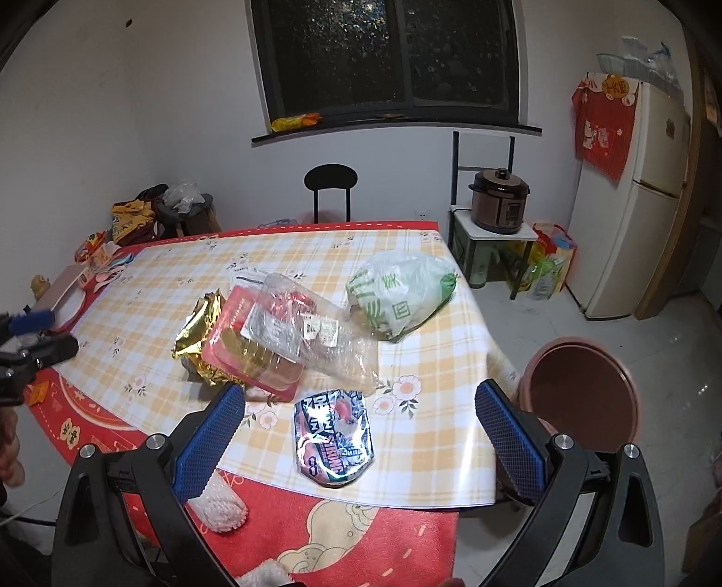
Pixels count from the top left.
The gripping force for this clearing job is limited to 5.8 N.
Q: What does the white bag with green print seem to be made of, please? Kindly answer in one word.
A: Plastic
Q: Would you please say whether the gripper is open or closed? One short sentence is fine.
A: The gripper is open.
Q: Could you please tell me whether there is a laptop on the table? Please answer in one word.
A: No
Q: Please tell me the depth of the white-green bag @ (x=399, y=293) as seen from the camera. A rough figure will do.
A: 16 in from the camera.
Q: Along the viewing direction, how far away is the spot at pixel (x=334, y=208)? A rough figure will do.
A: I'd say 61 in.
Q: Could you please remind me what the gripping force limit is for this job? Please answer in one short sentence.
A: The gripping force limit is 5.8 N.
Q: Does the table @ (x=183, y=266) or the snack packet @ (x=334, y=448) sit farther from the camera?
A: The table, it's more distant.
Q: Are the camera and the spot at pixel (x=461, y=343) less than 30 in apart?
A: yes
